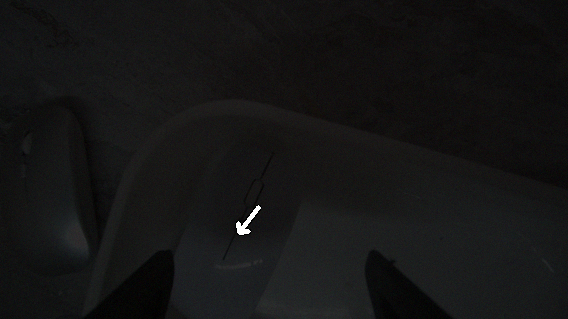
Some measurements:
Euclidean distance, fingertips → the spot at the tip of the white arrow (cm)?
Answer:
3.3cm
